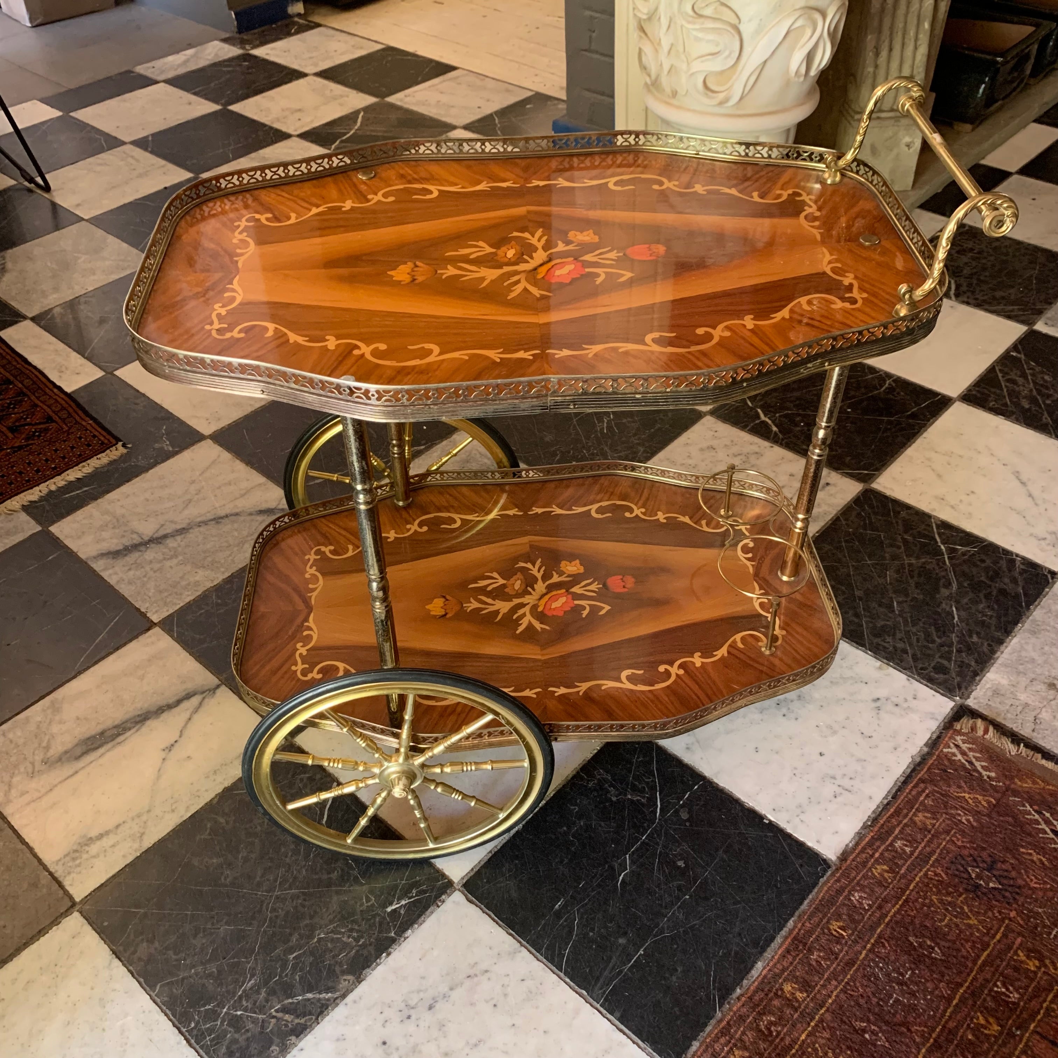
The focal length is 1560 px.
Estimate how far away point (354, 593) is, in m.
1.592
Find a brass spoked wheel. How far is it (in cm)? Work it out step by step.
Pixel: (399, 766)
Opposite edges: (242, 768), (554, 762)
Span in pixels = sqrt((554 - 242)^2 + (768 - 762)^2) = 312 px
Real span ≈ 29.2 cm
Distance = focal length * real span / span in pixels = 1560 * 29.2 / 312 = 146.0 cm
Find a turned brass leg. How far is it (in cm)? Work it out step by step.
Pixel: (371, 551)
Opposite edges: (352, 420), (397, 727)
Span in pixels = sqrt((397 - 352)^2 + (727 - 420)^2) = 310 px
Real span ≈ 26.7 cm
Distance = focal length * real span / span in pixels = 1560 * 26.7 / 310 = 134.4 cm
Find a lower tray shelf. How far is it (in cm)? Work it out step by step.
Pixel: (542, 599)
Opposite edges: (246, 590), (834, 607)
Span in pixels = sqrt((834 - 246)^2 + (607 - 590)^2) = 588 px
Real span ≈ 59.8 cm
Distance = focal length * real span / span in pixels = 1560 * 59.8 / 588 = 158.7 cm
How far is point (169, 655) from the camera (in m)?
1.700
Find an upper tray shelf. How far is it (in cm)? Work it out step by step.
Pixel: (525, 278)
Opposite edges: (131, 291), (931, 259)
Span in pixels = sqrt((931 - 131)^2 + (291 - 259)^2) = 801 px
Real span ≈ 67.8 cm
Distance = focal length * real span / span in pixels = 1560 * 67.8 / 801 = 132.0 cm
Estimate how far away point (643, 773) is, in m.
1.563
